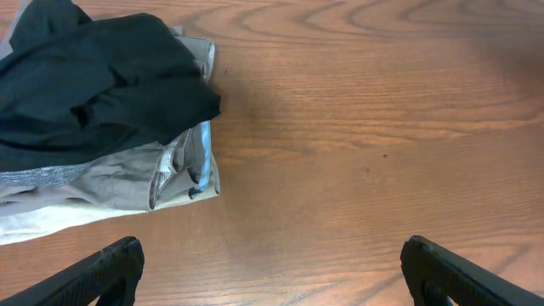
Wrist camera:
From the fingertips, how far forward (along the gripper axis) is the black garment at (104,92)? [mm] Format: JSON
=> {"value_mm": 186}
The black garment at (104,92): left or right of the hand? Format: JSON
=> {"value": "left"}
